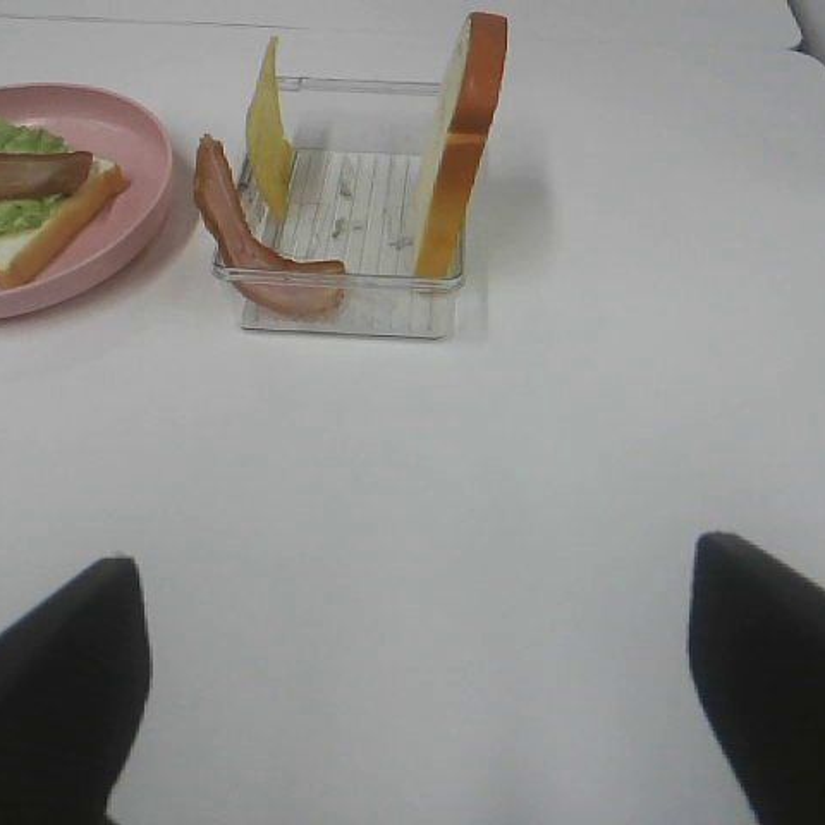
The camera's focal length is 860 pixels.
forward gap from the fingertips along the gripper's pointing direction to the bread at x=476, y=67 (cm): 35.0
forward gap from the fingertips along the gripper's pointing direction to the yellow cheese slice at x=265, y=141 (cm): 44.0
jaw alignment to the yellow cheese slice at x=265, y=141 (cm; use signs: + is right and up): -7.6, 2.2
claw alignment to the bread at x=476, y=67 (cm; count right and up as positive): 4.2, 6.5
